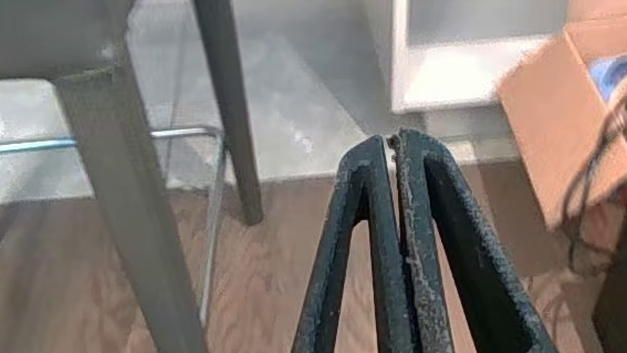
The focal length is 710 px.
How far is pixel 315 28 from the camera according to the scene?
4.885 ft

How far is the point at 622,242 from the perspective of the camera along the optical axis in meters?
0.797

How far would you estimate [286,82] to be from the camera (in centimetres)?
134.7

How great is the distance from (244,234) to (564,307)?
1.522 feet

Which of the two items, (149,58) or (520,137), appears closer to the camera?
(520,137)

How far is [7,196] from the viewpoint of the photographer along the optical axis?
1152mm

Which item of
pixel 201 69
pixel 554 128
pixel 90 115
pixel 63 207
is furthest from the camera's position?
pixel 201 69

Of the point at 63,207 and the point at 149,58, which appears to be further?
the point at 149,58

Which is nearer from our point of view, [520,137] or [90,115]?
[90,115]

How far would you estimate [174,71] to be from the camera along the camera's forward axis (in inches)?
54.80

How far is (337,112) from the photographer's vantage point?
126.4cm

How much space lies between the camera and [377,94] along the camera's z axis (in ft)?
4.252

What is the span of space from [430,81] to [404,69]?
0.285 feet

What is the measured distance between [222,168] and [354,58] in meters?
0.487

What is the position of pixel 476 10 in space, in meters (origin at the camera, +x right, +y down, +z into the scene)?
(0.297, -0.301, 1.272)

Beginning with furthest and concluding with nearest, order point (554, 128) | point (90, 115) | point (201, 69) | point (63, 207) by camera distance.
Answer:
point (201, 69), point (63, 207), point (554, 128), point (90, 115)

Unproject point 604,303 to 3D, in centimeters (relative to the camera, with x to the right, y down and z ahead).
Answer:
(36.0, 15.6, 85.6)

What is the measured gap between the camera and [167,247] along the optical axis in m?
0.507

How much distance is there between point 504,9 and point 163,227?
0.958 m

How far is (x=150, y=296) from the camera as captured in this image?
0.528 metres

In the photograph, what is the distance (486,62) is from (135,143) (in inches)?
31.83

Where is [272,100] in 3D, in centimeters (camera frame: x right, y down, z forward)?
(-7.2, -14.1, 130.7)

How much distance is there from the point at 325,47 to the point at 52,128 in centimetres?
54.3
